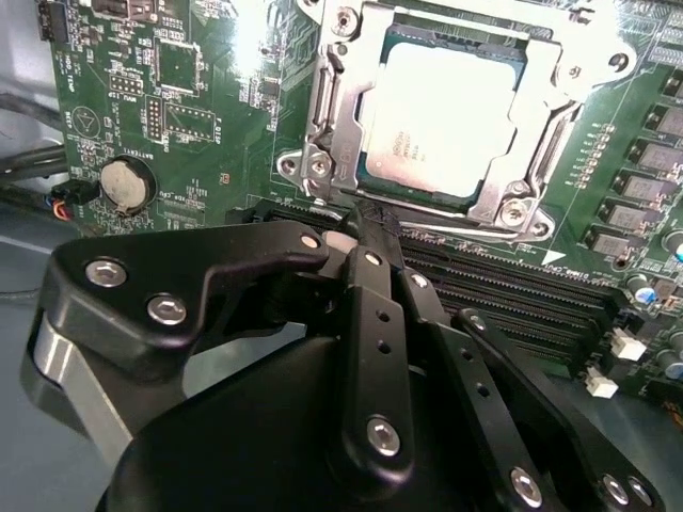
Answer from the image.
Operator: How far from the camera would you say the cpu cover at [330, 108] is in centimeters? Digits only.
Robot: 14.0
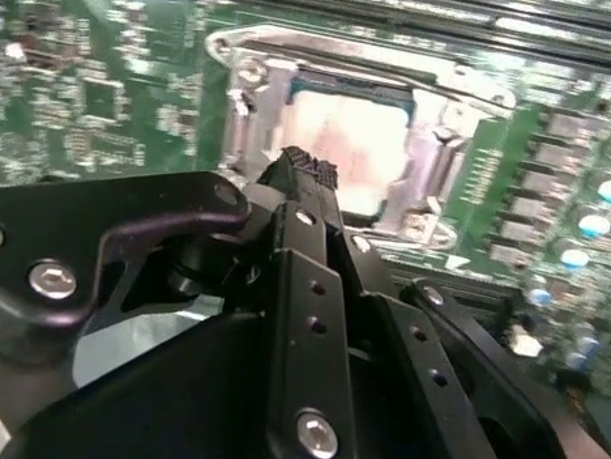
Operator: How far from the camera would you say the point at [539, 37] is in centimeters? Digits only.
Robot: 16.1
